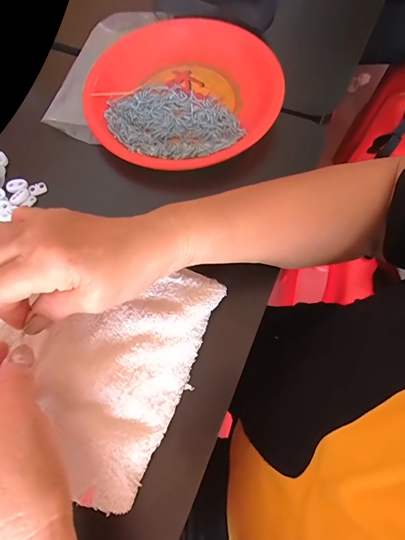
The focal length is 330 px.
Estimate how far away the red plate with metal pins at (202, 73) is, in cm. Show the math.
Edge pixels: (83, 93), (285, 93)
True size ≈ 23.7 cm
Size in the image = 285 − 83 = 202 px
Distance from the camera = focal length × true size ÷ size in the image = 330 × 23.7 ÷ 202 = 38.7 cm
